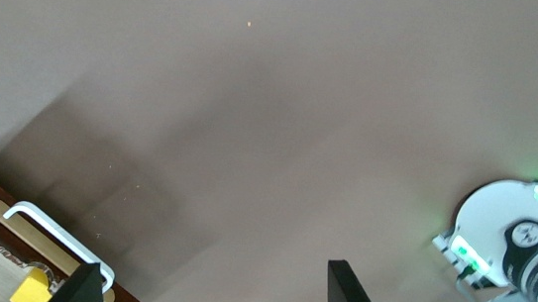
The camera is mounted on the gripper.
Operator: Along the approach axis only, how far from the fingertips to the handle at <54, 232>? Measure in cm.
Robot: 31.0 cm
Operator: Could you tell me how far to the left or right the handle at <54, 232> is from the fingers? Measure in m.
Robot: left: 0.222 m
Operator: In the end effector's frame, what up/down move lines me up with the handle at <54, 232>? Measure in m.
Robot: down: 0.107 m
